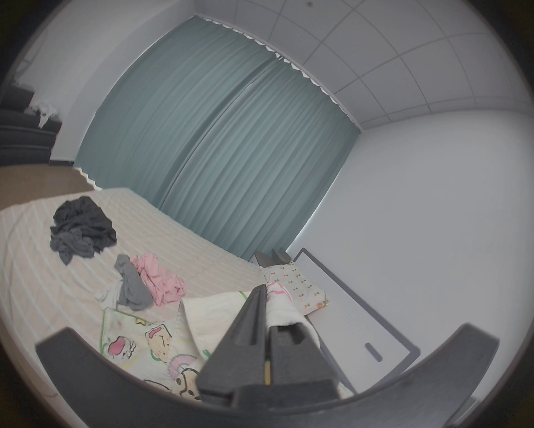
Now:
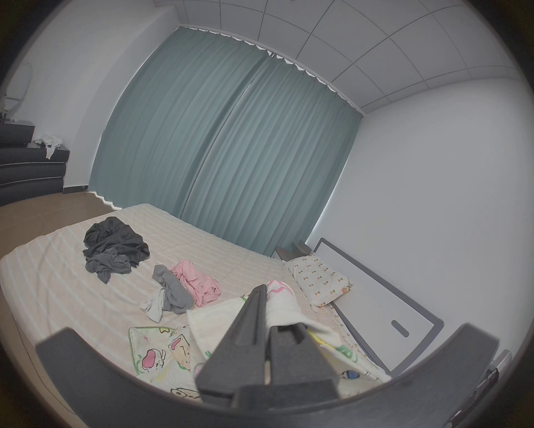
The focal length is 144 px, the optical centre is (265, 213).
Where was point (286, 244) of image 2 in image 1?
[266, 250]
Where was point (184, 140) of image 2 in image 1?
[176, 129]
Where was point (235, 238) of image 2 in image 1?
[214, 236]
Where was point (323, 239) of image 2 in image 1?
[304, 249]
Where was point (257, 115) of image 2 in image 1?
[254, 114]
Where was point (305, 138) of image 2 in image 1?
[300, 144]
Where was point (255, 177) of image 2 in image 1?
[243, 177]
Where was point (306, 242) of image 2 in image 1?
[287, 251]
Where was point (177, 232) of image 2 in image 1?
[152, 222]
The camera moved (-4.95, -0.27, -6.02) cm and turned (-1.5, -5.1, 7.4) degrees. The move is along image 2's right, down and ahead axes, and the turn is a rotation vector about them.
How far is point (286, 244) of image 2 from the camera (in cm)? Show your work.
Match in image 1: (266, 250)
Lens distortion: small
Corrected for the turn = (266, 250) rotated by (1.5, 5.1, -7.4) degrees = (283, 245)
Disparity in x = 283 - 286 = -3 px, too small to triangulate
Depth by eye ≈ 199.6 cm
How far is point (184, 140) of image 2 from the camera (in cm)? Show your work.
Match in image 1: (176, 129)
Lens distortion: too large to triangulate
Depth by eye ≈ 145.5 cm
